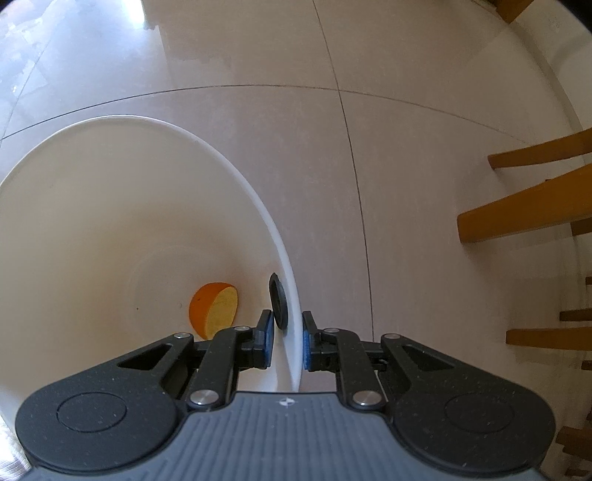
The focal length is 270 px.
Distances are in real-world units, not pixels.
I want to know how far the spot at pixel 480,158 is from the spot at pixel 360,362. 689 millimetres
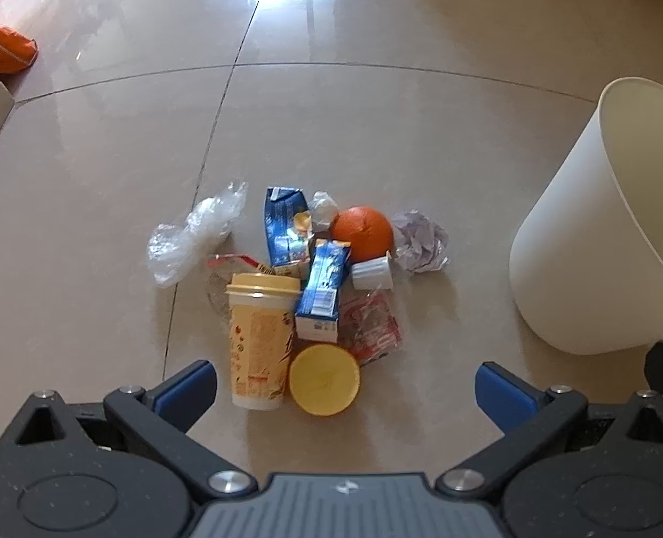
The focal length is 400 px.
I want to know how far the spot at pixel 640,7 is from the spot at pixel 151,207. 1394 millimetres
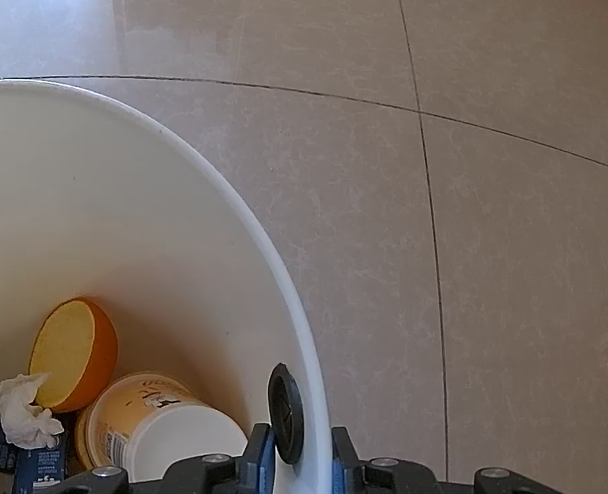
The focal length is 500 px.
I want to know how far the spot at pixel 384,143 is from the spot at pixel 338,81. 83 millimetres
